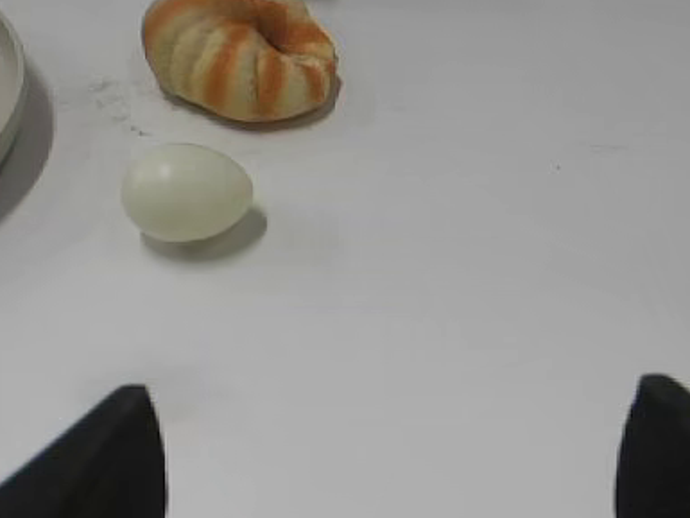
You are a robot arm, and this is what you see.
1. Robot, how far forward along the gripper's pointing direction is the small whitish egg @ (190,194) from your fingertips? No need to be exact. Tell me briefly.
It's 28 cm.
2. Could you work out how far sideways the hand must move to line up with the small whitish egg @ (190,194)? No need to be exact. Tell me briefly.
9 cm to the left.
